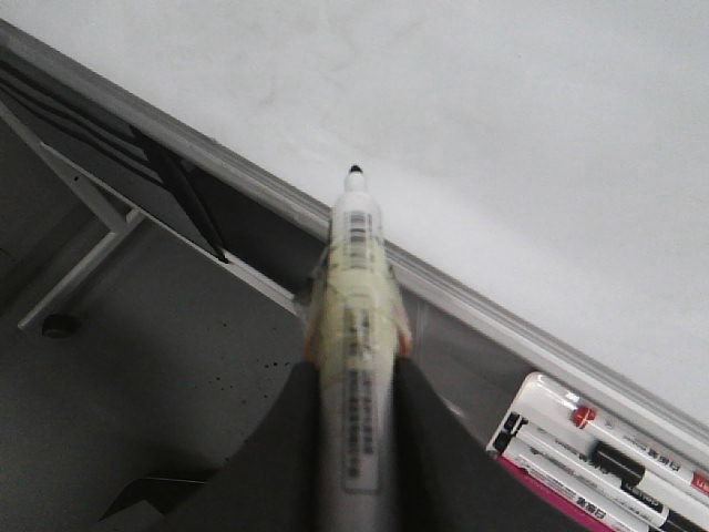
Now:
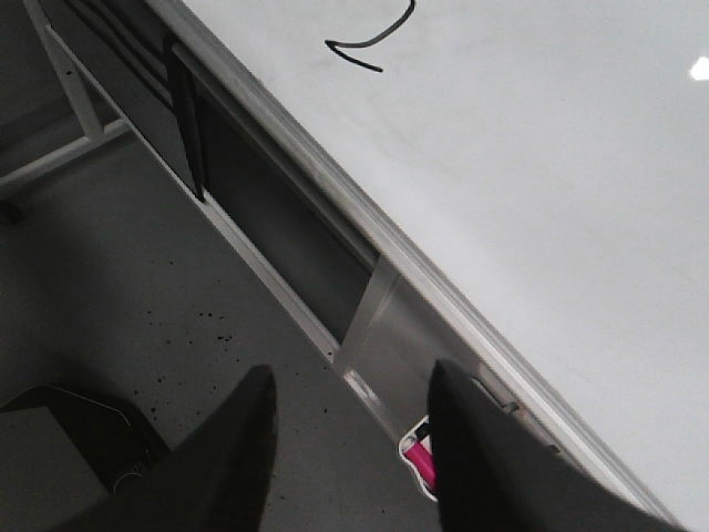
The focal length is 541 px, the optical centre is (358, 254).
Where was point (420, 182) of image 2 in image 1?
[400, 192]
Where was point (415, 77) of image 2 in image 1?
[358, 84]
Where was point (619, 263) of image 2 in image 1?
[642, 216]
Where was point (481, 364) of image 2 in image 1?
[530, 365]
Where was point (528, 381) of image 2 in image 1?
[587, 372]
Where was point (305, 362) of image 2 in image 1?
hidden
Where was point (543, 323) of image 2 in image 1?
[581, 304]
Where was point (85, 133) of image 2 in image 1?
[111, 229]
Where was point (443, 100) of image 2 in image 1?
[394, 99]
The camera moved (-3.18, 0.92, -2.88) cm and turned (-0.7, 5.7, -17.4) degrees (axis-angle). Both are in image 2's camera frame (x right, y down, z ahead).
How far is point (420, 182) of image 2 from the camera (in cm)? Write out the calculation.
Match in image 1: (400, 192)
Lens distortion: small
Without the rotation = (400, 192) rotated by (0.7, -5.7, 17.4) degrees = (364, 193)
Disparity in x = 364 - 420 = -56 px
Pixels from centre = 364 - 358 = 6 px
Depth = (focal length · move right - pixels from centre · move ahead) / disparity = (541 · (-3.18) - 6 · (-2.88)) / (-56) = (-1720.38 - (-17.28)) / (-56) = -1703.1 / (-56) = 30.4 cm
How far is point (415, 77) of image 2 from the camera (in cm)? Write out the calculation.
Match in image 1: (358, 84)
Lens distortion: small
Without the rotation = (358, 84) rotated by (0.7, -5.7, 17.4) degrees = (357, 76)
Disparity in x = 357 - 415 = -58 px
Pixels from centre = 357 - 358 = -1 px
Depth = (focal length · move right - pixels from centre · move ahead) / disparity = (541 · (-3.18) - (-1) · (-2.88)) / (-58) = (-1720.38 - 2.88) / (-58) = -1723.26 / (-58) = 29.7 cm
